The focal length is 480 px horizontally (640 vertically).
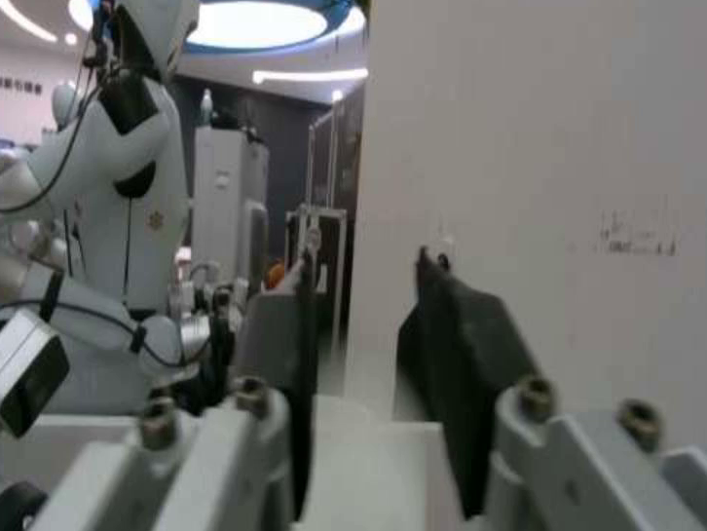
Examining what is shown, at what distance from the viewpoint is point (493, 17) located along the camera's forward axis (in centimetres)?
98.9

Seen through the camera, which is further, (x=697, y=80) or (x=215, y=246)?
(x=215, y=246)

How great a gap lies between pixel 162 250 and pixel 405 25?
85.2cm

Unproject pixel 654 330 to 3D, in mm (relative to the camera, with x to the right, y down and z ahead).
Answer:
(377, 62, 609)

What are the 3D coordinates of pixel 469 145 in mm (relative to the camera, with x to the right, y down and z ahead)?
(249, -194, 1049)

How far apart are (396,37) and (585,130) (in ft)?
2.785

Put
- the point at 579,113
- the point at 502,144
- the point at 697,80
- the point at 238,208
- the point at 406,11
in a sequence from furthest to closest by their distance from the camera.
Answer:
the point at 238,208 > the point at 406,11 > the point at 502,144 > the point at 579,113 > the point at 697,80

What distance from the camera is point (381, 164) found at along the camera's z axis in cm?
154.2

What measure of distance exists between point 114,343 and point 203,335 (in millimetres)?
153

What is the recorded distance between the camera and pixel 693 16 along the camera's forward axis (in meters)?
0.598

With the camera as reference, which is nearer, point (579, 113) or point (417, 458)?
point (417, 458)

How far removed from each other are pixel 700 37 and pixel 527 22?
343 millimetres

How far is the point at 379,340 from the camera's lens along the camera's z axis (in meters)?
1.476

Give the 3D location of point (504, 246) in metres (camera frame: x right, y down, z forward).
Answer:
(0.283, -0.027, 0.912)

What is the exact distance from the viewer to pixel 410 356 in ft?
3.785

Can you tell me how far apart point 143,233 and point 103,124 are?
198 mm

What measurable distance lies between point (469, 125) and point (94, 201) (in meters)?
0.786

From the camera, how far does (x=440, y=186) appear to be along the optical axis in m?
1.159

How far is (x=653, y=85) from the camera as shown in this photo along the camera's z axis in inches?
25.16

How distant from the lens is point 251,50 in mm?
5481

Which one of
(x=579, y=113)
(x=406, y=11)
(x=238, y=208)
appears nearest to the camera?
(x=579, y=113)

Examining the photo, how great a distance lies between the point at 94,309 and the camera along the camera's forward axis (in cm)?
80.5
